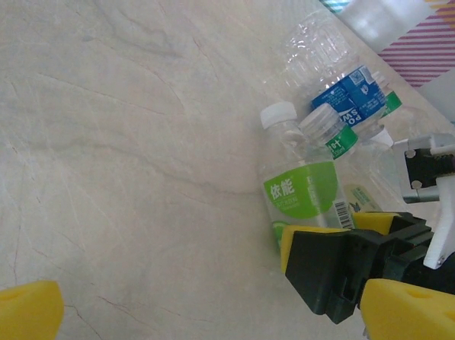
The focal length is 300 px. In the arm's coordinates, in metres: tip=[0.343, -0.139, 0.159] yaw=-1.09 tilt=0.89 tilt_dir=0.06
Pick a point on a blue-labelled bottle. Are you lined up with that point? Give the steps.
Blue-labelled bottle: at (348, 94)
Where the gripper would land if lowered straight down: (120, 291)
Error right in the image ≈ 0.192 m
Error up in the image ≈ 0.182 m
Image right, in the arm's axes = (cos(yaw), sin(yaw)) = (cos(-1.09), sin(-1.09)) = (0.462, -0.887)
Image up, in the arm's axes = (-sin(yaw), cos(yaw)) = (0.887, 0.462)
Move = error right · image right + error up · image up = 0.192 · (0.462, -0.887) + 0.182 · (0.887, 0.462) = (0.250, -0.086) m
Target = tip + move = (0.343, -0.139) + (0.250, -0.086) = (0.593, -0.225) m
Length of the move = √(0.250² + (-0.086)²) = 0.264 m
Lined up (within 0.02 m)? 0.264 ≥ 0.02, so no
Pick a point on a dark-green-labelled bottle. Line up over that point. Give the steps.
Dark-green-labelled bottle: at (339, 140)
Where the gripper would land if lowered straight down: (120, 291)
Error right in the image ≈ 0.182 m
Error up in the image ≈ 0.134 m
Image right, in the arm's axes = (cos(yaw), sin(yaw)) = (cos(-1.09), sin(-1.09)) = (0.462, -0.887)
Image up, in the arm's axes = (-sin(yaw), cos(yaw)) = (0.887, 0.462)
Move = error right · image right + error up · image up = 0.182 · (0.462, -0.887) + 0.134 · (0.887, 0.462) = (0.203, -0.100) m
Target = tip + move = (0.343, -0.139) + (0.203, -0.100) = (0.546, -0.239) m
Length of the move = √(0.203² + (-0.100)²) = 0.226 m
Lined up before the move (within 0.02 m)? 0.226 ≥ 0.02, so no
